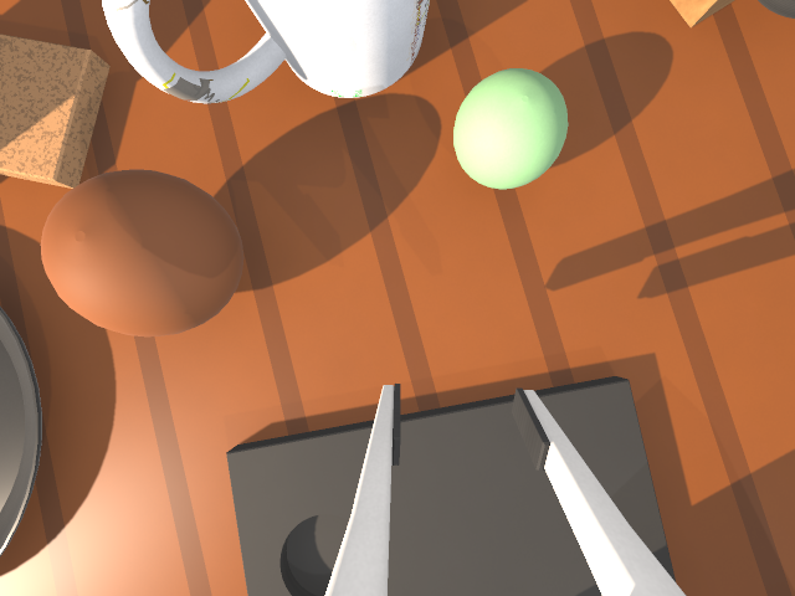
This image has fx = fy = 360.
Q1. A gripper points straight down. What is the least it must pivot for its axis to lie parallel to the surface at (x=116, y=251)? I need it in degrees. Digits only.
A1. 67

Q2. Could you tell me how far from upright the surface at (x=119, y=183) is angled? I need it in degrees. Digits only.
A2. 51

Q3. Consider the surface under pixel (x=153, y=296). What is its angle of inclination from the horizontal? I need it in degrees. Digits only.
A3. 50

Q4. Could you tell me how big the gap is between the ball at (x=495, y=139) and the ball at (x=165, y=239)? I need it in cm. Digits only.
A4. 8.5

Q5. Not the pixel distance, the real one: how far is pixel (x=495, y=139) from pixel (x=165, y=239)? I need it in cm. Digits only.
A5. 10.5

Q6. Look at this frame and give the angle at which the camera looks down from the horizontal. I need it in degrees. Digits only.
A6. 86

